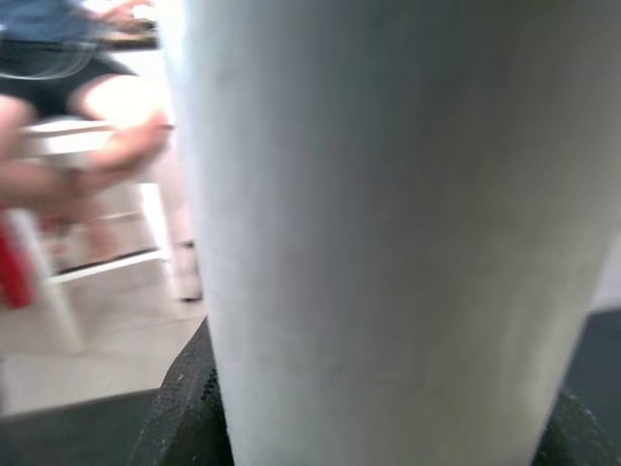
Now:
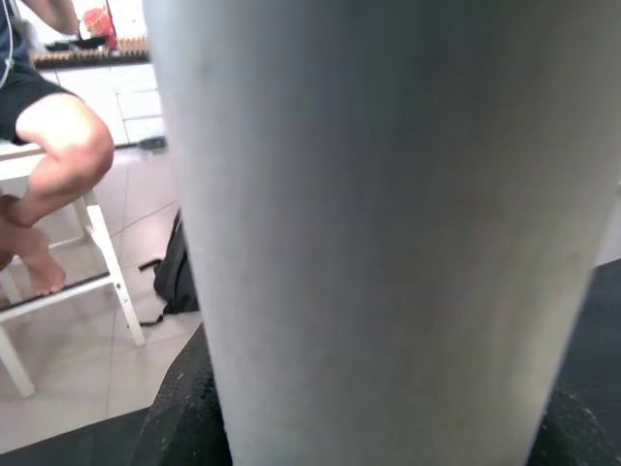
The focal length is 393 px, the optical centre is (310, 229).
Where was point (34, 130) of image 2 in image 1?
[100, 108]
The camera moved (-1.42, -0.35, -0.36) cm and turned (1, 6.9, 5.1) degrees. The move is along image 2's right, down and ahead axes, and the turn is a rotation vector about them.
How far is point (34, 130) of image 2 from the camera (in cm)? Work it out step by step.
Same point in image 1: (100, 108)
Lens distortion: small
Corrected for the turn = (100, 108) rotated by (-1, -6.9, -5.1) degrees = (25, 129)
Parallax in x = 25 − 34 = -9 px, too small to triangulate
Estimated depth ≈ 82.8 cm
